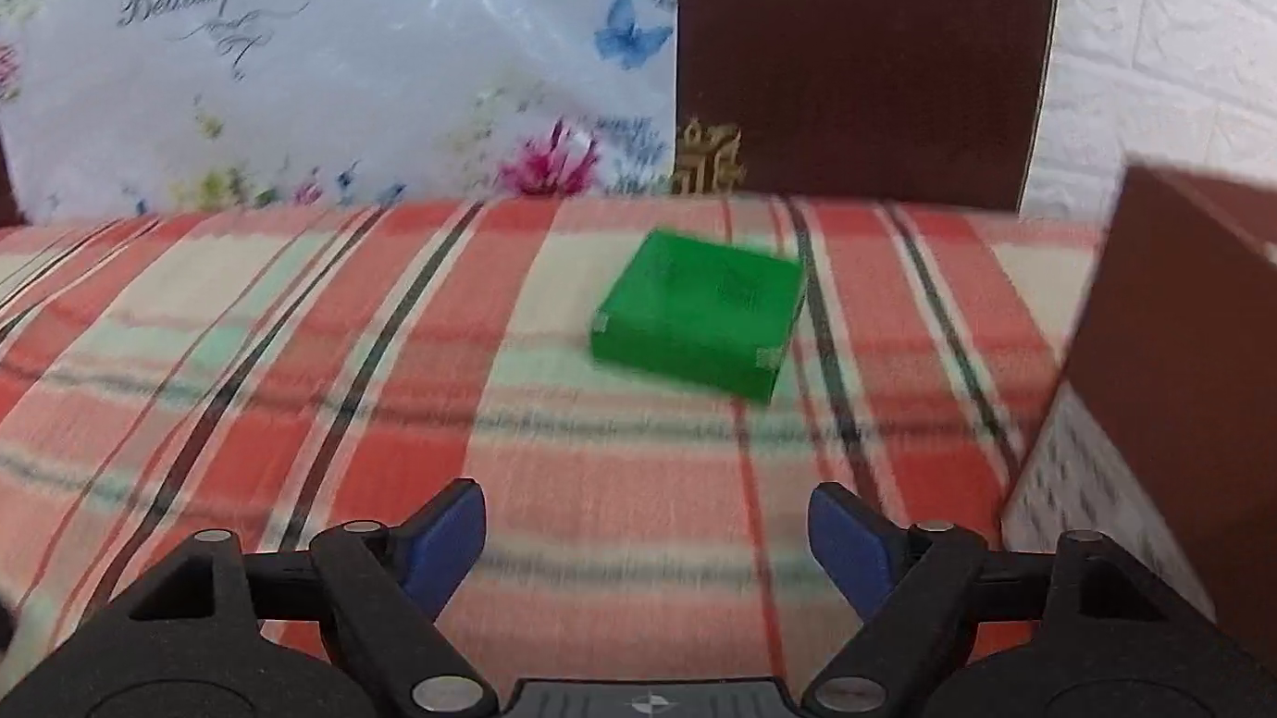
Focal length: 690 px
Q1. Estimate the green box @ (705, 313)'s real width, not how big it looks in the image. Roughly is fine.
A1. About 6 centimetres

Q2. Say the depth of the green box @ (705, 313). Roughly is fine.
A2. About 21 centimetres

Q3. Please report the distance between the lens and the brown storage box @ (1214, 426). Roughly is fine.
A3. About 8 centimetres

